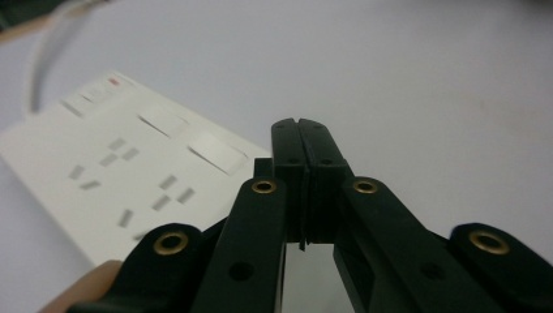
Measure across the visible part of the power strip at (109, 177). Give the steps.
Real size: about 8.3 cm
Edge pixels: (57, 222), (188, 111)
Size in the image = sqrt((188 - 57)^2 + (222 - 111)^2) = 172 px
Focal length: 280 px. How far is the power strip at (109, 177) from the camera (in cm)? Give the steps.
Distance = focal length * real size / size in the image = 280 * 8.3 / 172 = 13.5 cm
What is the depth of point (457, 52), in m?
0.23
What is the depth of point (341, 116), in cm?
19.0
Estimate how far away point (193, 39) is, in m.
0.27
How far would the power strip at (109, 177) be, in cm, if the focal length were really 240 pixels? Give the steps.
Distance = focal length * real size / size in the image = 240 * 8.3 / 172 = 11.6 cm
